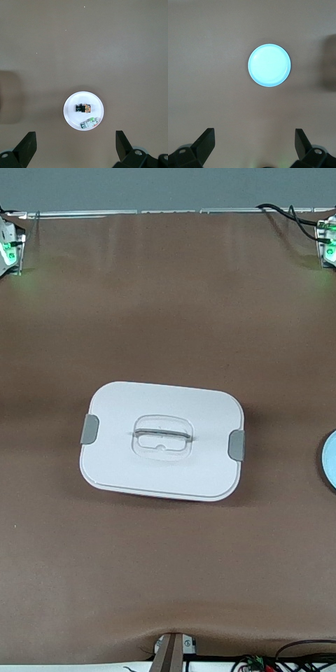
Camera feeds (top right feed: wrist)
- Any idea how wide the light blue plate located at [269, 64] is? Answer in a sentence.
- The light blue plate located at [269, 64] has a width of 18.6cm.
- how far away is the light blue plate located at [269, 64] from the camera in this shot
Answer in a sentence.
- Judging by eye, the light blue plate located at [269, 64] is 60.9cm from the camera.
